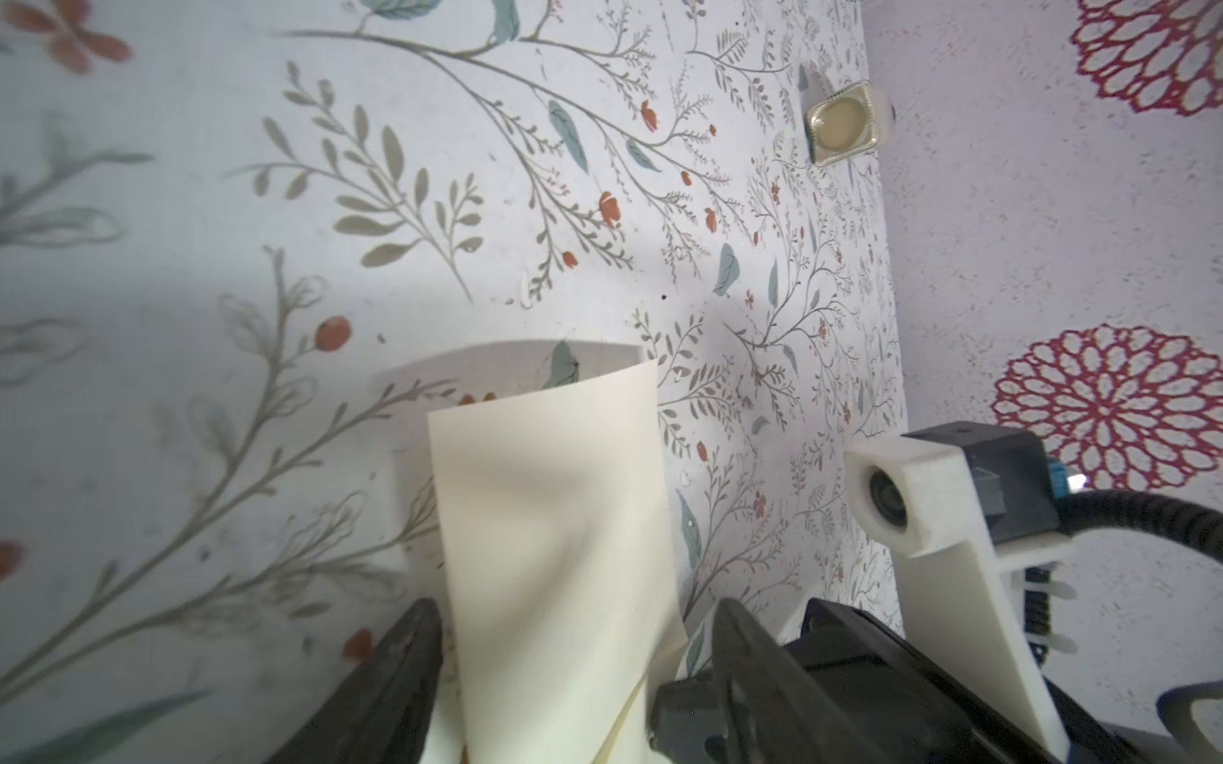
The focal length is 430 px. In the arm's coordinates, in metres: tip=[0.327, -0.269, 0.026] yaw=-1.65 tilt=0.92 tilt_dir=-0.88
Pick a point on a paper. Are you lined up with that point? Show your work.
Paper: pixel (554, 516)
Going straight down, the gripper lands at: (520, 602)
Gap right in the picture ≈ 0.010 m
Gap up in the picture ≈ 0.019 m
Picture right, in the arm's axes = (cos(yaw), sin(yaw)) = (cos(-1.65), sin(-1.65)) = (-0.079, -0.997)
Picture up, in the arm's axes = (-sin(yaw), cos(yaw)) = (0.997, -0.079)
Move = gap right * picture right + gap up * picture up = 0.010 * (-0.079, -0.997) + 0.019 * (0.997, -0.079) = (0.018, -0.011) m
Goal = tip + move = (0.327, -0.269) + (0.018, -0.011) = (0.345, -0.280) m
Distance to move = sqrt(0.018^2 + (-0.011)^2) = 0.021 m
Lined up (within 0.02 m)? 0.021 >= 0.02, so no
